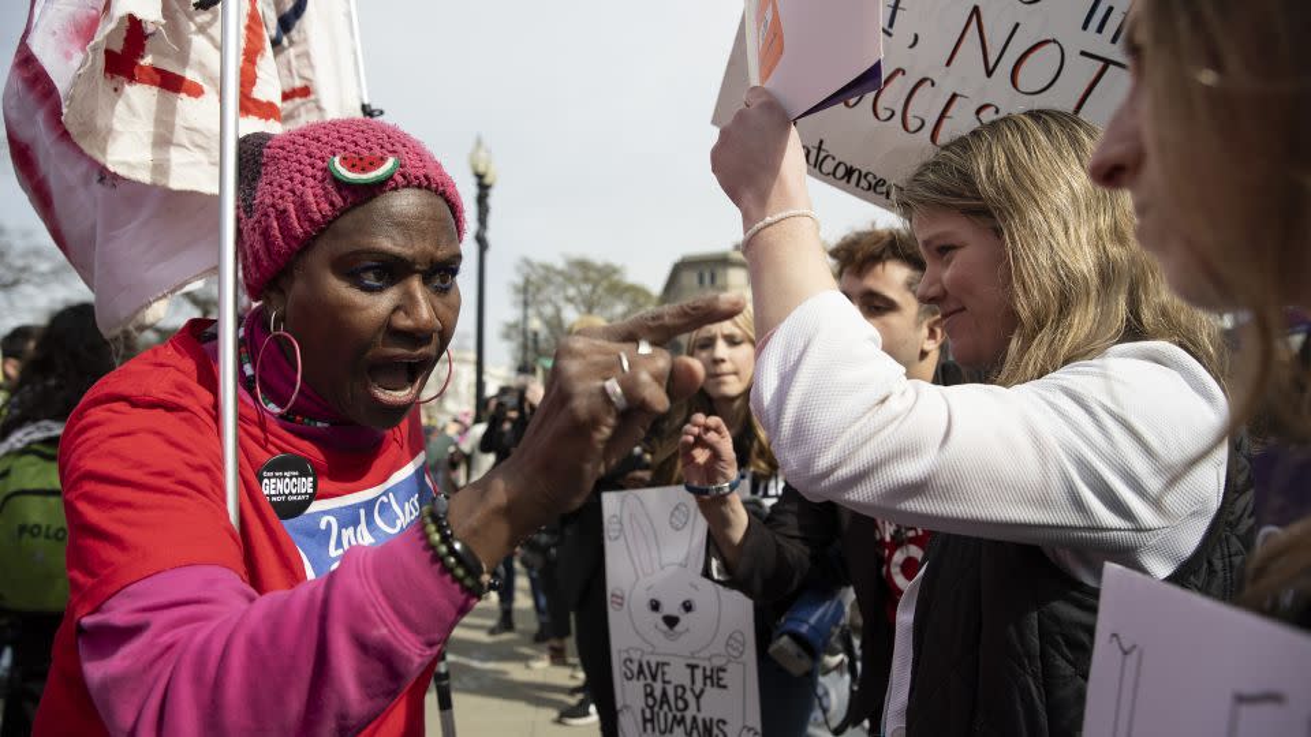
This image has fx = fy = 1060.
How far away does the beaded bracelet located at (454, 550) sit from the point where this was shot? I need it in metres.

0.614 m

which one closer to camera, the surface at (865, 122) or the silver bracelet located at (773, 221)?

the silver bracelet located at (773, 221)

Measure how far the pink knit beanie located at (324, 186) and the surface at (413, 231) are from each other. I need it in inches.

3.1 in

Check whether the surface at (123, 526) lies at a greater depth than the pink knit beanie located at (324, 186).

no

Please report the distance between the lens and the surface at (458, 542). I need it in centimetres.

61.5 cm

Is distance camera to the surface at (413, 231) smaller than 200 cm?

yes

